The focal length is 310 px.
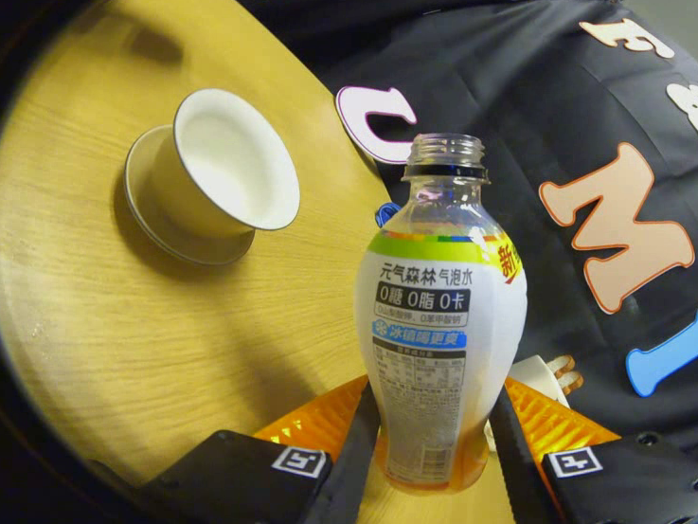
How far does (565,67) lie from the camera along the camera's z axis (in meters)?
0.56

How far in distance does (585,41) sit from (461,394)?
1.24 meters

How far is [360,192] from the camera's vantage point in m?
0.54

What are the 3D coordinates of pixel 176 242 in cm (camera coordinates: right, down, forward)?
(-7.6, -0.8, 11.6)

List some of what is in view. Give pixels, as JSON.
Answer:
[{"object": "teacup", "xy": [223, 167]}]

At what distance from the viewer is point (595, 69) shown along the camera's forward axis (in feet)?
1.69

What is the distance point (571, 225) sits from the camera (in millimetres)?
549

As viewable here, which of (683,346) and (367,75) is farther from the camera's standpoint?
(367,75)

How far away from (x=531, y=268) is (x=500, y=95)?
57.1cm

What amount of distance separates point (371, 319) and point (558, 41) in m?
1.19

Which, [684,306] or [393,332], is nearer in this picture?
[393,332]

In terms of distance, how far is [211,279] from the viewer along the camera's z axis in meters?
0.15

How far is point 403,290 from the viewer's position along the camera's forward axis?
8.4 centimetres

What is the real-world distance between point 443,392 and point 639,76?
44.69 inches

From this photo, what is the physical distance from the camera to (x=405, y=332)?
85 millimetres

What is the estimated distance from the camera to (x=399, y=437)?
4.22 inches

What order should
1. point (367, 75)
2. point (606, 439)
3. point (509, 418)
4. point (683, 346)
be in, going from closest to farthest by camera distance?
point (606, 439) < point (509, 418) < point (683, 346) < point (367, 75)

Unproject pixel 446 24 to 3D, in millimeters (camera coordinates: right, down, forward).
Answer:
(237, -876, 663)
